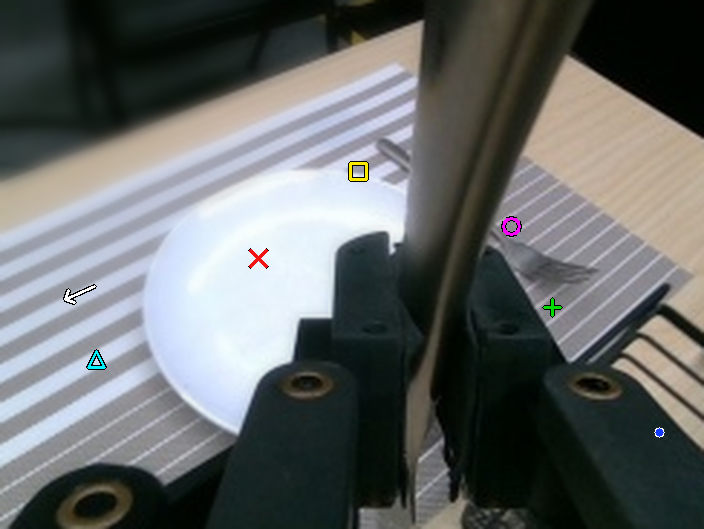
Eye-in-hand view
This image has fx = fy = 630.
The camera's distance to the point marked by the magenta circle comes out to 434 mm.
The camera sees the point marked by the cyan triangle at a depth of 352 mm.
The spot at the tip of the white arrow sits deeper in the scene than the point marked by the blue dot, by 313 mm.
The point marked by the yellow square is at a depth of 459 mm.
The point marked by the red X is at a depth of 397 mm.
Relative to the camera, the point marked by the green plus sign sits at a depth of 392 mm.
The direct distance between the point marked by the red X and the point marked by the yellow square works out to 110 mm.
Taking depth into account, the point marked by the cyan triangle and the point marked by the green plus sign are 273 mm apart.
